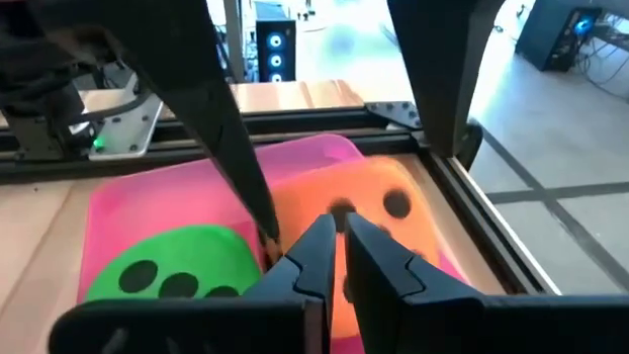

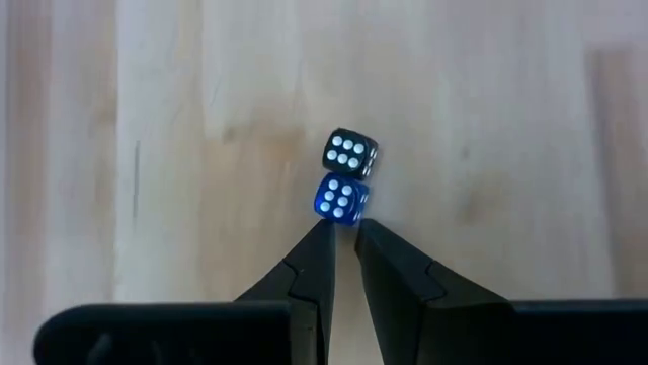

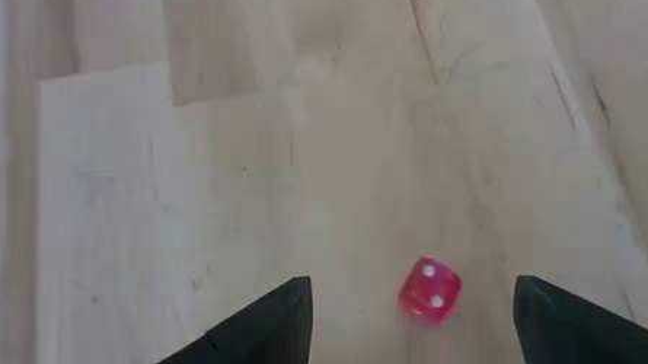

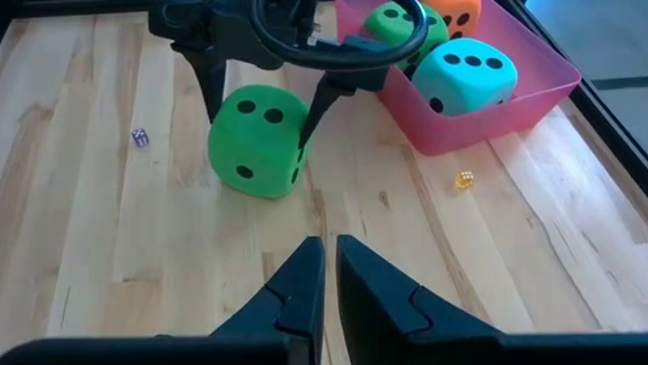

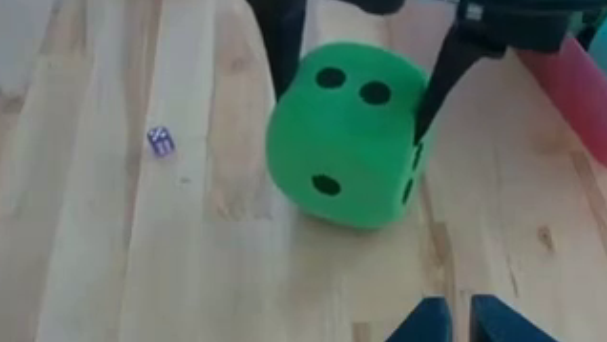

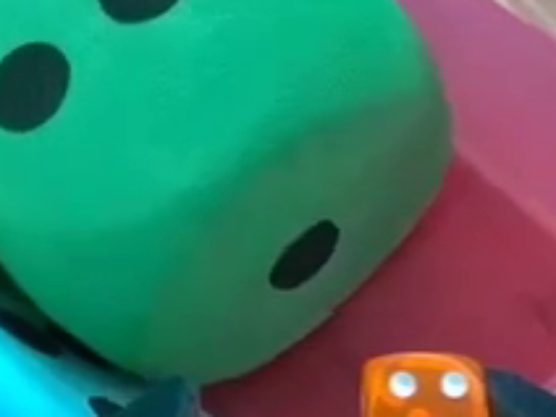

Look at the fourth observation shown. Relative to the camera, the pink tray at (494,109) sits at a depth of 41 cm.
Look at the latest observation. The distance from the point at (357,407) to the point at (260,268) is 6 cm.
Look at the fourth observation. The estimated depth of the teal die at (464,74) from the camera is 40 cm.
